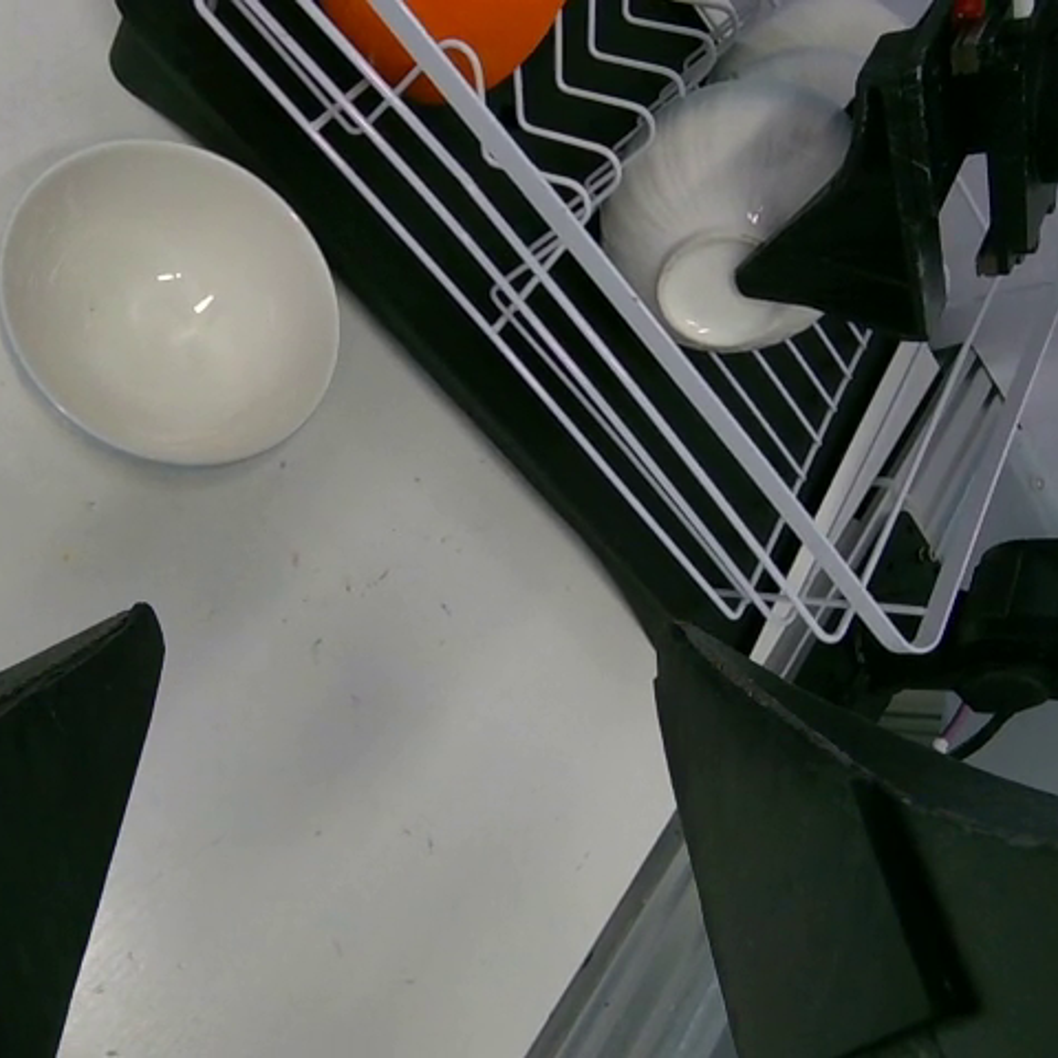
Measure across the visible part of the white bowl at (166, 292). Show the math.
Real size ≈ 11.6 cm
Edges: (5, 241), (333, 364)
Size in pixels = √((333 − 5)² + (364 − 241)²) = 350 px
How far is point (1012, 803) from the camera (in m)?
0.073
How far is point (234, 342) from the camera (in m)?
0.357
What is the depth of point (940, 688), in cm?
50.5
